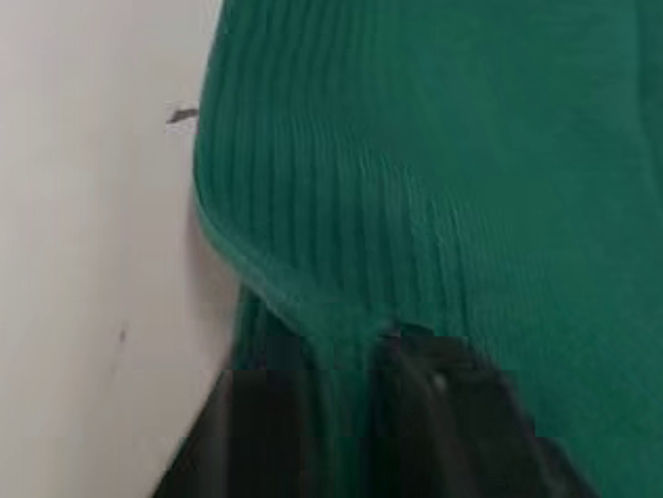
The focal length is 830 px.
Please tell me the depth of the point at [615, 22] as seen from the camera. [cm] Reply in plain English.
The camera is separated from the point at [615, 22] by 14.8cm.

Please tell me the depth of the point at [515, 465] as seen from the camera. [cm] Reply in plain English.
The camera is separated from the point at [515, 465] by 6.7cm.

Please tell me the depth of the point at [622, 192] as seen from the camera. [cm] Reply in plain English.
The camera is separated from the point at [622, 192] by 13.1cm.

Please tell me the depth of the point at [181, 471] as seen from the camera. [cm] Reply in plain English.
The camera is separated from the point at [181, 471] by 6.5cm.

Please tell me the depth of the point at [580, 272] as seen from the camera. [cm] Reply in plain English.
The camera is separated from the point at [580, 272] by 12.0cm.

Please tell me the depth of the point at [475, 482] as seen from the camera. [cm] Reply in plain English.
The camera is separated from the point at [475, 482] by 6.5cm.

